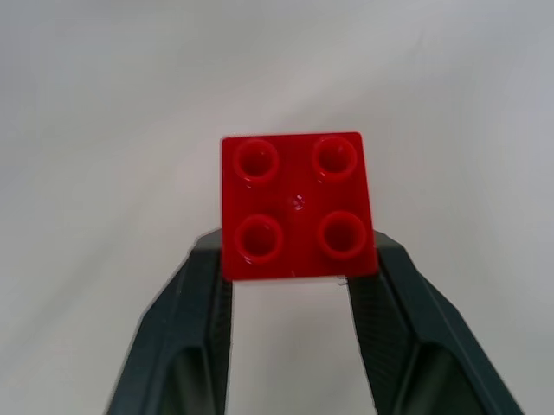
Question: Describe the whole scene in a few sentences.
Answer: A red block with four round, hollow studs is between two dark gripper fingers that reach in from the bottom of the view. Behind it is a plain, pale grey surface with soft shading. Nothing else is clearly visible.

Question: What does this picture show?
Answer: A red studded toy-style block is at the tips of a dark two-fingered gripper, in front of a plain pale surface.

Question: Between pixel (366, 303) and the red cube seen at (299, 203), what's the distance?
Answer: about 2.8cm

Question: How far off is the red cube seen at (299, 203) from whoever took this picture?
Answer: about 7.1cm

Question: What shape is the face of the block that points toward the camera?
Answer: It is roughly square, with four round studs on it.

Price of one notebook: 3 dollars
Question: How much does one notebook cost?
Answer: 3 dollars

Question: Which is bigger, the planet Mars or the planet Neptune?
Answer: Neptune is bigger

